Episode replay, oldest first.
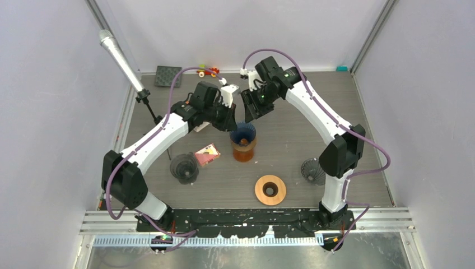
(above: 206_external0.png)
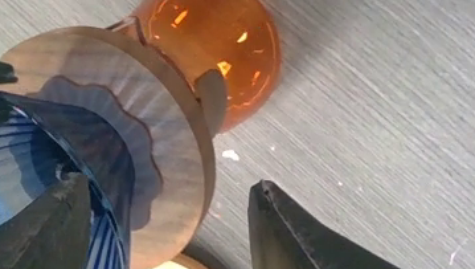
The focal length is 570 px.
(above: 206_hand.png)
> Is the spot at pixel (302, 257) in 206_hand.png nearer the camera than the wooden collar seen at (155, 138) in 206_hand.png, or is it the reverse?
spot at pixel (302, 257) in 206_hand.png
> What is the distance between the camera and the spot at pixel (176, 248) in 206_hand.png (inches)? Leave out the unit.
8.5
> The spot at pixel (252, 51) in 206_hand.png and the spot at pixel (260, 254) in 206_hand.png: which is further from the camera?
spot at pixel (252, 51) in 206_hand.png
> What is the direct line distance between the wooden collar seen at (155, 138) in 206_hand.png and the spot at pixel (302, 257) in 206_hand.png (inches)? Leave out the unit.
4.4
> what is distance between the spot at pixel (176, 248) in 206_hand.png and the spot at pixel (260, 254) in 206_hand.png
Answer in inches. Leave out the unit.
3.8
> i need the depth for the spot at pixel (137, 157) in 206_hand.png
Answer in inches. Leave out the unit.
7.8
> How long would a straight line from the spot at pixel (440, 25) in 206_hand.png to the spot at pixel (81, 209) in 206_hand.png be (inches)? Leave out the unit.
9.1
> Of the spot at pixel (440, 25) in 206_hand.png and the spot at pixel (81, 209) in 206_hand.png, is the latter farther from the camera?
No
